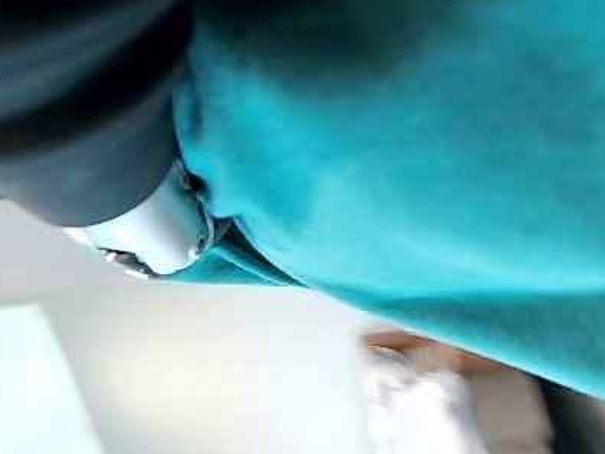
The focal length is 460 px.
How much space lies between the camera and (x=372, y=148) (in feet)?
0.36

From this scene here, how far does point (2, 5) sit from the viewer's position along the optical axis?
67 millimetres

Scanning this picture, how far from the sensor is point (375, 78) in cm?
10.0

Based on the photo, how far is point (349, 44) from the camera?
0.10m

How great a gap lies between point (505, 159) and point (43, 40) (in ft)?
0.31

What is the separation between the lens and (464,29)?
9.3 cm

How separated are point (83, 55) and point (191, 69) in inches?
1.31

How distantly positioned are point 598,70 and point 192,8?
0.272 feet

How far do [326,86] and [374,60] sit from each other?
11mm

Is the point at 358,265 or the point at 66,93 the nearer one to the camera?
the point at 66,93

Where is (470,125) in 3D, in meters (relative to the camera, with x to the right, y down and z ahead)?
(0.035, -0.022, 0.100)

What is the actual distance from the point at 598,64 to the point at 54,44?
3.83 inches

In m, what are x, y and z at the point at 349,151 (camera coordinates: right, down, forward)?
(0.011, -0.018, 0.109)

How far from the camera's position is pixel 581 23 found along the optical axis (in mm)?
86

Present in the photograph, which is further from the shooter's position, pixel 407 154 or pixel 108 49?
pixel 407 154

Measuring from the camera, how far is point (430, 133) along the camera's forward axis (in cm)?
10.3

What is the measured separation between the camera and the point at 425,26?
0.10 meters

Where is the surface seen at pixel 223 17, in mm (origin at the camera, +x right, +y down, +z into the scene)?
(-19, -50, 106)

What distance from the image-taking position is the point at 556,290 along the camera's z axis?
0.11 m

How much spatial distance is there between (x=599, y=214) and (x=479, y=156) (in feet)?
0.09
